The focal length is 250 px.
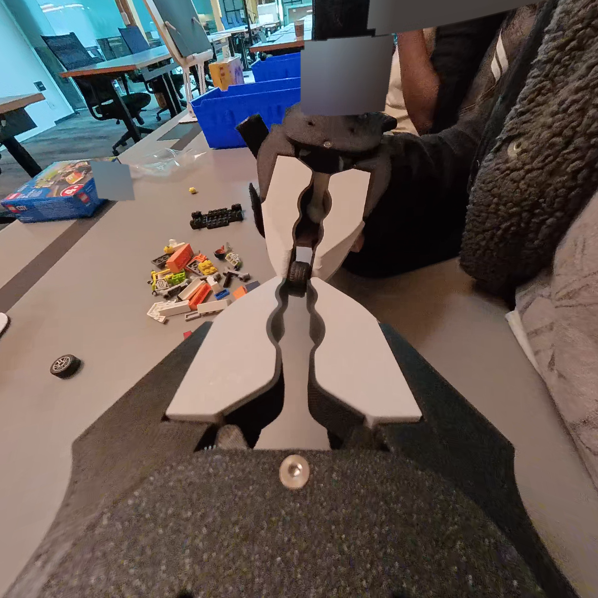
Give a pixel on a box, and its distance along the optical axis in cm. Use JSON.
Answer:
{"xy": [51, 196], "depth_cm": 42.6}

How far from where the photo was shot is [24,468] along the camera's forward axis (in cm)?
18.9

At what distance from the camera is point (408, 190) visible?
250 mm

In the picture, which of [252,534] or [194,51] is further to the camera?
[194,51]

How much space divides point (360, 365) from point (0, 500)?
27.9 centimetres

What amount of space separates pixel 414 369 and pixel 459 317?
19.8 cm

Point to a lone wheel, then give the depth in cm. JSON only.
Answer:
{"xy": [65, 365], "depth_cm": 23.4}

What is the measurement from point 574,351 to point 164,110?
5505mm

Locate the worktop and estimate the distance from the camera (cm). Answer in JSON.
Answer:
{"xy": [97, 323], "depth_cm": 27.9}

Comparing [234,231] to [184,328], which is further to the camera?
[234,231]

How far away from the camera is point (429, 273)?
0.910 ft

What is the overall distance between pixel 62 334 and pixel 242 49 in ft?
21.599

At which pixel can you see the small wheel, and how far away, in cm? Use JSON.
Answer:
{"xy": [298, 273], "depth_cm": 14.2}

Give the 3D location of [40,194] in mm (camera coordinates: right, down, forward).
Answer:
(-447, -181, 434)

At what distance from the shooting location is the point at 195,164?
0.576m

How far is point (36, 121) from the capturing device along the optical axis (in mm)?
4085

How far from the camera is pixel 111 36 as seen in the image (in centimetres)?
456.9

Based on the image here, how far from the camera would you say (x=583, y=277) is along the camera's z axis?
132 mm

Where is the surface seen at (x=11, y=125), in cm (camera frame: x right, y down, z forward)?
(-157.5, -94.9, 137.4)

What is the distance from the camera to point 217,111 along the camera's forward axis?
0.594 metres

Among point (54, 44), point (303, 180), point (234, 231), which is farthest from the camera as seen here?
point (54, 44)
